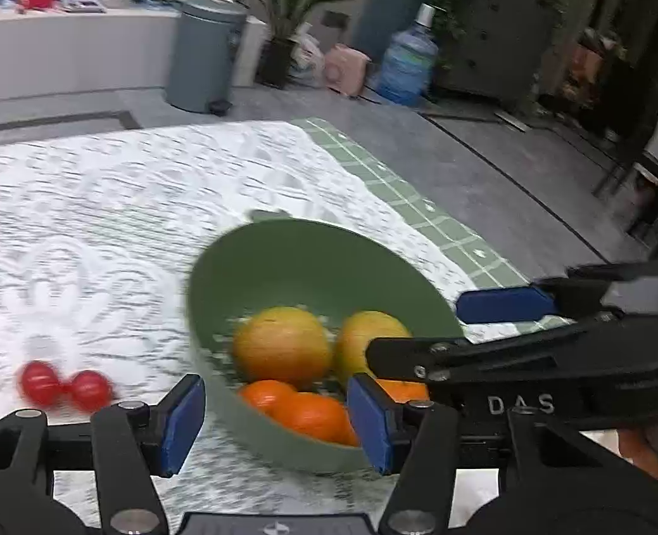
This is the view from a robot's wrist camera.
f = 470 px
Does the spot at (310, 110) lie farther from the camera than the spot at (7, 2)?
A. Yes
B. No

A.

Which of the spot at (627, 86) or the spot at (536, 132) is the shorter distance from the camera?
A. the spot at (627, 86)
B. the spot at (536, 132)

B.

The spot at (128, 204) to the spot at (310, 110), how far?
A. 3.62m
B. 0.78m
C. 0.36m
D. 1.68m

D.

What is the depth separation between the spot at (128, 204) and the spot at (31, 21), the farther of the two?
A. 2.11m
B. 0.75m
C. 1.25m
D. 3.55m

B.

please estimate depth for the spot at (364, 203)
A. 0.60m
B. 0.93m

A.

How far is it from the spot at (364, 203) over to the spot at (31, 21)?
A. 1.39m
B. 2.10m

A.

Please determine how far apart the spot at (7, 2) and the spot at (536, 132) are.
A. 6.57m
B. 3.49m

B.

